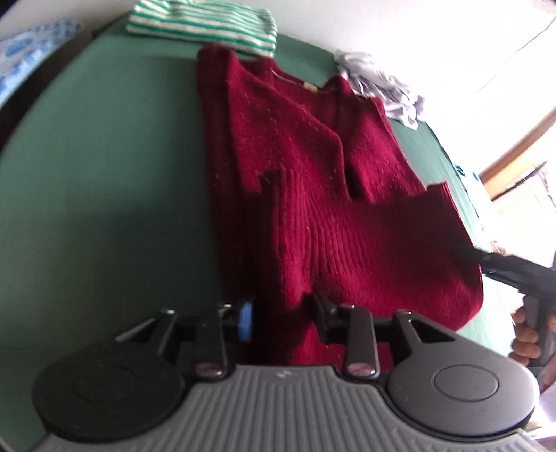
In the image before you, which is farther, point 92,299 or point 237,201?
point 237,201

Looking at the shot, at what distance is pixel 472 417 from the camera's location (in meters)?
0.037

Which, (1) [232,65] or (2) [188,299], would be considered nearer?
(2) [188,299]

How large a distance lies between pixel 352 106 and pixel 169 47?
29.6 centimetres

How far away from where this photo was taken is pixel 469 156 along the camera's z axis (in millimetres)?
1027

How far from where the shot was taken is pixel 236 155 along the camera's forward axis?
8.39 inches

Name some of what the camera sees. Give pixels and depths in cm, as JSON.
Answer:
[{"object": "dark red knitted sweater", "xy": [313, 181], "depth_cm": 23.4}]

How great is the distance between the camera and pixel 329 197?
23.0 centimetres

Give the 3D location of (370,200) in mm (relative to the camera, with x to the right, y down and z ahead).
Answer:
(85, -35, 256)

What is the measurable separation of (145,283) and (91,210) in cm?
7.3

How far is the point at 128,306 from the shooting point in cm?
14.3

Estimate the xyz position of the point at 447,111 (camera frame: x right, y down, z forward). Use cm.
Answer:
(60.4, -46.4, 76.4)

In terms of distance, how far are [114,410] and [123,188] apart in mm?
181

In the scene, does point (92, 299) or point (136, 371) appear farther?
point (92, 299)

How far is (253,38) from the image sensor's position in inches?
13.04

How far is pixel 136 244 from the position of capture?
16.3cm

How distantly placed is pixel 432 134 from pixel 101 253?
0.711m

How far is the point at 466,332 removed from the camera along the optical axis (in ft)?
0.926
